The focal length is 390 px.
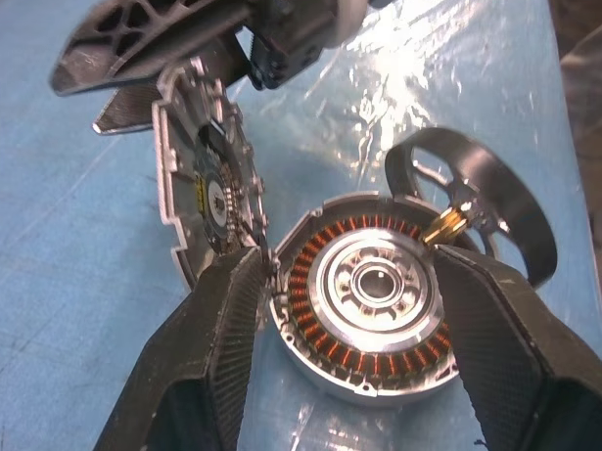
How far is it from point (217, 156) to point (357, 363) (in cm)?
9.5

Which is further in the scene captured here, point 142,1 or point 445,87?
point 445,87

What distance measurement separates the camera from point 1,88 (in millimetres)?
319

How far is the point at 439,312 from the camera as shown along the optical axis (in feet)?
0.515

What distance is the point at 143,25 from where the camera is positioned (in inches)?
4.59

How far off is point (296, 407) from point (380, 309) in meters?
0.056

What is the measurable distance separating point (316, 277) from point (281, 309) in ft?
0.070

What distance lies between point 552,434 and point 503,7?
38.2 cm

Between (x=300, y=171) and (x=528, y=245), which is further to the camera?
(x=300, y=171)

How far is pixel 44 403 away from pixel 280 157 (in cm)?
17.9

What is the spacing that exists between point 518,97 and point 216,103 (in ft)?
0.762

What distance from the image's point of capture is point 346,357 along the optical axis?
0.150 m

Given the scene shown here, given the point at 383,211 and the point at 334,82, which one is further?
the point at 334,82

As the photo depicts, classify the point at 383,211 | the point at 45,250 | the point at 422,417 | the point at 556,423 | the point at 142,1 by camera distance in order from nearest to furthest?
the point at 556,423, the point at 142,1, the point at 422,417, the point at 383,211, the point at 45,250

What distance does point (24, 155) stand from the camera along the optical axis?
270 millimetres

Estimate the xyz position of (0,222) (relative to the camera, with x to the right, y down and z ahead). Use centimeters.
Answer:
(-18.5, -0.2, 23.6)

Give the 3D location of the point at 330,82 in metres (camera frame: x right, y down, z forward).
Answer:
(0.022, -0.108, 0.290)

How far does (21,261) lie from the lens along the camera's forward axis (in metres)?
0.218

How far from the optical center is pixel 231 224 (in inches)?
5.59

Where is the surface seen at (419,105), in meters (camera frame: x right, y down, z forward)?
(0.083, -0.085, 0.269)

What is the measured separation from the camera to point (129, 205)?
0.236 m

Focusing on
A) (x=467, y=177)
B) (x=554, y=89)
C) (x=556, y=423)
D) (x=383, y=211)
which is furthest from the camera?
(x=554, y=89)

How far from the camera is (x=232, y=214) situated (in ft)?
0.472
